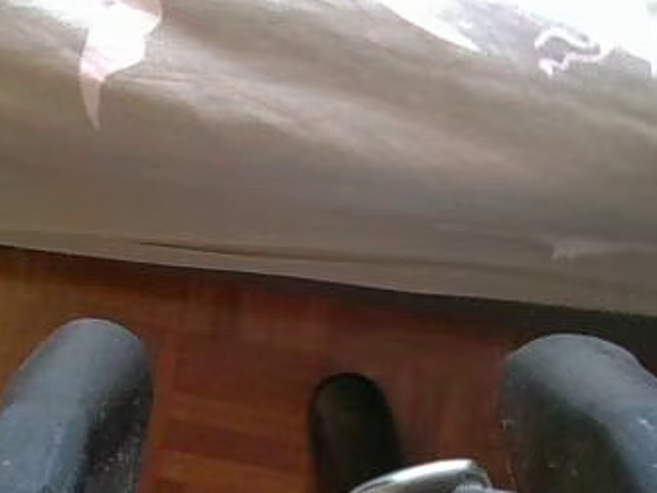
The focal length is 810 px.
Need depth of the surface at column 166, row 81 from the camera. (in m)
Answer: Around 0.286 m
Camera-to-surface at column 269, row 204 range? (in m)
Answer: Around 0.340 m
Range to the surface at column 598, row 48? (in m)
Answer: Around 0.266 m
